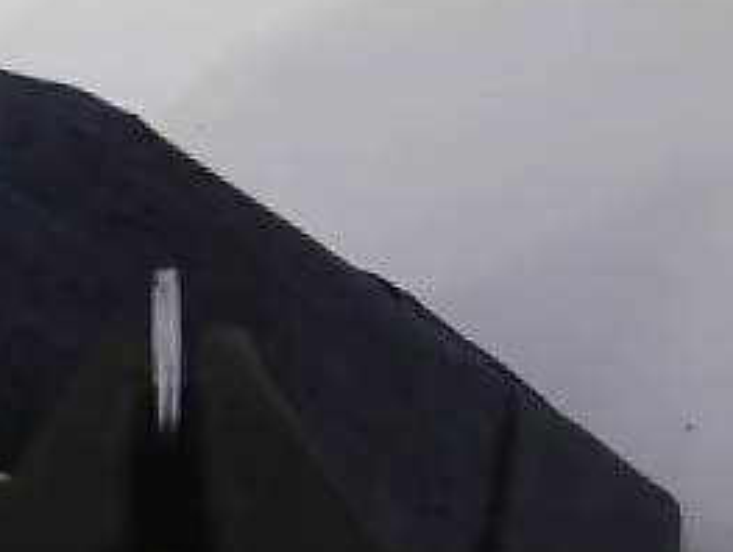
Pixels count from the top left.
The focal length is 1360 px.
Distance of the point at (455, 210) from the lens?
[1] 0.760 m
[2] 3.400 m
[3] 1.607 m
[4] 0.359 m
[4]

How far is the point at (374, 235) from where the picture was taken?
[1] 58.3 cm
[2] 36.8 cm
[2]

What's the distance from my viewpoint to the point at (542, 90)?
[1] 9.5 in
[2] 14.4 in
[2]

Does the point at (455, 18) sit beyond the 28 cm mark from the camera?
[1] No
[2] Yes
[2]

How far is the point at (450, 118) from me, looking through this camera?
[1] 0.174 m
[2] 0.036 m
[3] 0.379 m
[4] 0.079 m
[3]

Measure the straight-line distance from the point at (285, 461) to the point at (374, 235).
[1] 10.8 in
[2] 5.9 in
[1]

